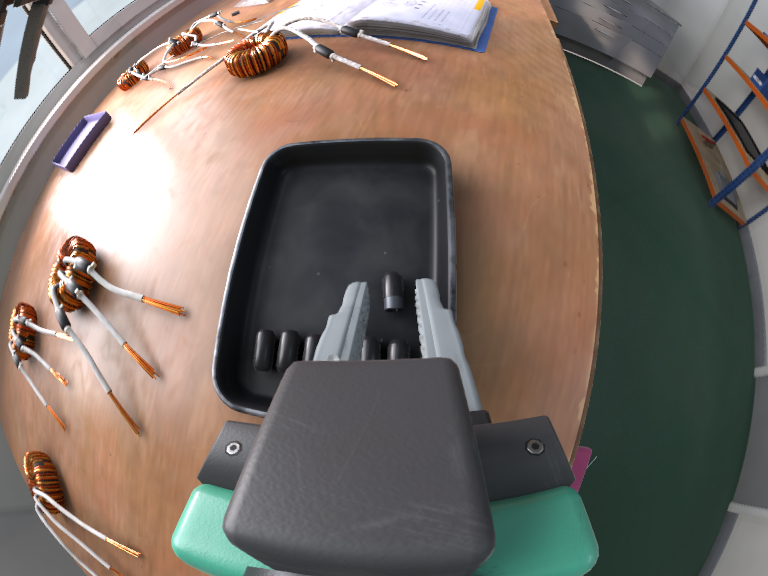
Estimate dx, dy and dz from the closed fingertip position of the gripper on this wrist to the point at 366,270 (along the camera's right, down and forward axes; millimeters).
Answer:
(-17, -16, 39)

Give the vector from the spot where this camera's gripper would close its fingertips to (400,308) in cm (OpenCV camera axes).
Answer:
(0.6, 1.0, 1.7)

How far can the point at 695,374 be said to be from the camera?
751 millimetres

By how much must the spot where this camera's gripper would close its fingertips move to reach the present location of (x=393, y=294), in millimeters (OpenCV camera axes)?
(1, 1, 18)

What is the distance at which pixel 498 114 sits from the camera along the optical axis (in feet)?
0.834

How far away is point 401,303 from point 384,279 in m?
0.020

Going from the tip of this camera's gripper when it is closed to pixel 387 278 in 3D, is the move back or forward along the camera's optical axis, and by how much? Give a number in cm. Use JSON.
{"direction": "forward", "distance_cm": 2.2}

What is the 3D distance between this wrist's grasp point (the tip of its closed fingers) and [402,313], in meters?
0.032

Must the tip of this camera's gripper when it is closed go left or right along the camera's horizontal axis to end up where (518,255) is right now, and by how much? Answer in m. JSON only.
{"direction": "right", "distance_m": 0.098}

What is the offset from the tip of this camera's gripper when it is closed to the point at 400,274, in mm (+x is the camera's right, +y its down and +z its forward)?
(7, -13, 36)

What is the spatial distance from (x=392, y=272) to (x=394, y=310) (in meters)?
0.025

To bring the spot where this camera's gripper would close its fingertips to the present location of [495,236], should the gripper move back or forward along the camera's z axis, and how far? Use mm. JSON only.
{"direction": "forward", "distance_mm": 43}

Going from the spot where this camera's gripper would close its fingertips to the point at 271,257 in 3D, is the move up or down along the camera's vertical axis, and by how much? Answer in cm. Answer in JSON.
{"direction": "up", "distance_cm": 2.7}

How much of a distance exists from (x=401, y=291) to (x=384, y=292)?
0.011 m

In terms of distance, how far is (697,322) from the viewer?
0.819 metres

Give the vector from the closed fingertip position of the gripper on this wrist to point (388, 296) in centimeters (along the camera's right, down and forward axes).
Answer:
(-0.2, 0.2, 1.8)

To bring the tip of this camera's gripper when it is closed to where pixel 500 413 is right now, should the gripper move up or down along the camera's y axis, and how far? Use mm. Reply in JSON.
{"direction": "down", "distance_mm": 81}

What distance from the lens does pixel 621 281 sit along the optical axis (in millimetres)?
925

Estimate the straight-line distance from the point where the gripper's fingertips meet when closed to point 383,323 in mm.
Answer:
34

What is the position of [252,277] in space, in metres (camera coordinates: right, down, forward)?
(-0.102, -0.008, 0.210)
